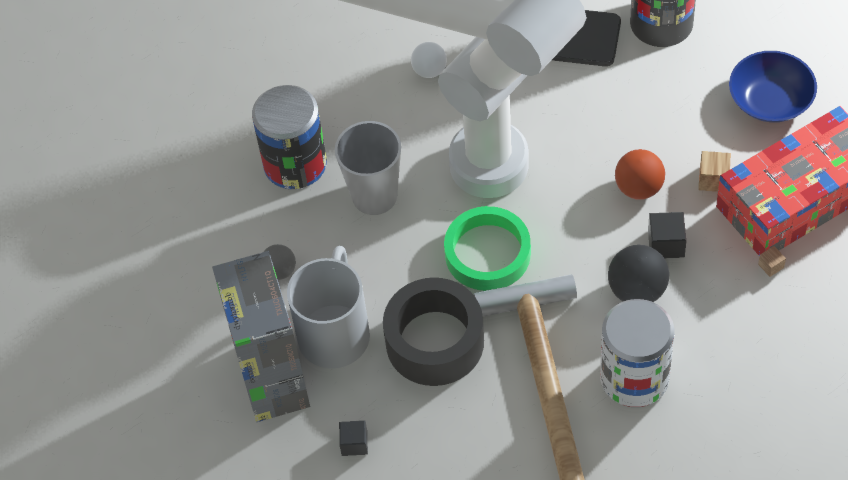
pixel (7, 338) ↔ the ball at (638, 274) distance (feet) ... 2.3
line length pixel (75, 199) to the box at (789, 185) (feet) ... 2.7
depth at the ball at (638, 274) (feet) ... 6.9
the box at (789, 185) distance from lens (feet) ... 7.0
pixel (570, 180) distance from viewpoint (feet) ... 7.3
